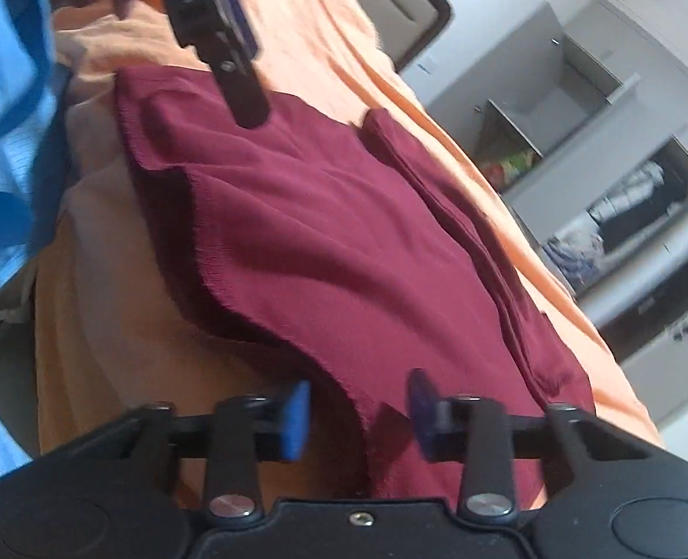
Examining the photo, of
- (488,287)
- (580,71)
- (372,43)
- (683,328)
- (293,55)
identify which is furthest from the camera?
(580,71)

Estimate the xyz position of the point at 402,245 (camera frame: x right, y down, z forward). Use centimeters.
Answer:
(4.8, -2.8, 35.6)

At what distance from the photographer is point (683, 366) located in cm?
206.3

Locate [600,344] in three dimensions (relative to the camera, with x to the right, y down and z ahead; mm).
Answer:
(548, 144, 815)

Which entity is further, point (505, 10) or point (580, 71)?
point (580, 71)

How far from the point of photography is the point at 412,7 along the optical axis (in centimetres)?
204.7

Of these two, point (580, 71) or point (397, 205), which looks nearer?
point (397, 205)

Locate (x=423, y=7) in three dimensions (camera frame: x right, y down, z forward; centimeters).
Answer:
(43.7, -152.4, 208.2)

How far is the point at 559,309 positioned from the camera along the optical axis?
77.2 centimetres

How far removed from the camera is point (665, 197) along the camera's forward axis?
2565 millimetres

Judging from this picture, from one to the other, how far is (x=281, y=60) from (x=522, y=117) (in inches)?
151.93

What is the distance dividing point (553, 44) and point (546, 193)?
4.549ft

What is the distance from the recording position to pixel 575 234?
2850 mm

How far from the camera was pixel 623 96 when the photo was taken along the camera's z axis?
92.35 inches

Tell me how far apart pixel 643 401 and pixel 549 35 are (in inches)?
114.25

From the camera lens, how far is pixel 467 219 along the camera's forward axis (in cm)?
50.1

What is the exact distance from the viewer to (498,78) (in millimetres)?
3151

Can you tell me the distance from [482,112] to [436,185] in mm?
3400

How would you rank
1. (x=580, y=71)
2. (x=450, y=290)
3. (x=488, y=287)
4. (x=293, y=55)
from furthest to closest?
(x=580, y=71) > (x=293, y=55) > (x=488, y=287) > (x=450, y=290)

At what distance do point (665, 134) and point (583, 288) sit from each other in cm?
133.9

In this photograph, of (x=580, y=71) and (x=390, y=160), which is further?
(x=580, y=71)

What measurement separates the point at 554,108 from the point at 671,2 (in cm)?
161.6

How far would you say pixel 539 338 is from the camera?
17.54 inches
